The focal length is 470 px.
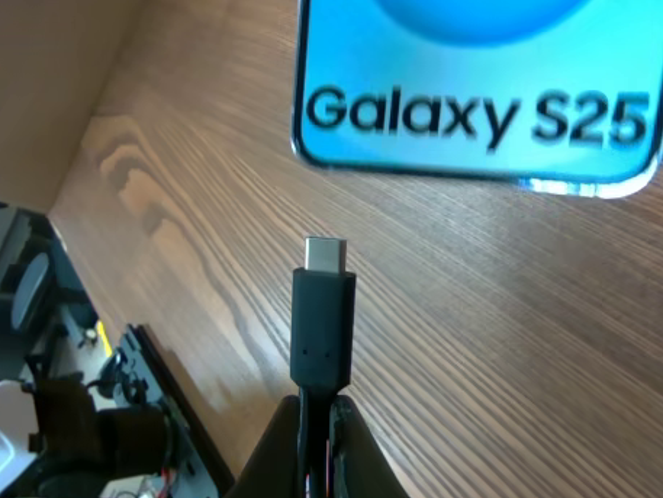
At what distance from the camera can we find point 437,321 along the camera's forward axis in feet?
1.074

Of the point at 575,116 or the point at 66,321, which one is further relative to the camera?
the point at 66,321

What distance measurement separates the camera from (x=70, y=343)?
7.350 feet

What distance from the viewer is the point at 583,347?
271 millimetres

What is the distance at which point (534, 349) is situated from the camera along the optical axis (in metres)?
0.287

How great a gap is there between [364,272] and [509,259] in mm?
112

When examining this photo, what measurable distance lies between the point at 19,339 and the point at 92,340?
0.501 m

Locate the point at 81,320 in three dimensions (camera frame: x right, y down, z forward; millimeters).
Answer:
(-1145, 326, 2120)

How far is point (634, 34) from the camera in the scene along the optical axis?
0.268 ft

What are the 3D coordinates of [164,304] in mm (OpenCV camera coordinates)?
(-191, 63, 533)

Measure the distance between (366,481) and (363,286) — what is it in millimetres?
310

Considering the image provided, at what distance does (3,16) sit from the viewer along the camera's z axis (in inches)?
24.82

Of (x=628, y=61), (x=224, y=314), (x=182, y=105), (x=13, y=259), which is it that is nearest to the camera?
(x=628, y=61)

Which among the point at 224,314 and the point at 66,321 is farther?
the point at 66,321

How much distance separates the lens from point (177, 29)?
636 millimetres

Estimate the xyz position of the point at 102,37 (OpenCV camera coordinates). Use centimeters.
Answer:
(-35.8, -33.1, 71.8)

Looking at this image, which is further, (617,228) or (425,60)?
(617,228)

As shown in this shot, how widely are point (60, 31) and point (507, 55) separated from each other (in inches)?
31.07

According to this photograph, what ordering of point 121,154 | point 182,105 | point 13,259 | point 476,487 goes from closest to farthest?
point 476,487 → point 182,105 → point 121,154 → point 13,259

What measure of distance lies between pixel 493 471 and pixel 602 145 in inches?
10.20

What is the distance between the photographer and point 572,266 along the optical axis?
0.924ft

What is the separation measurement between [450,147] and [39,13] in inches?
30.78

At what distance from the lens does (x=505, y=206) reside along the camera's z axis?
1.025 feet
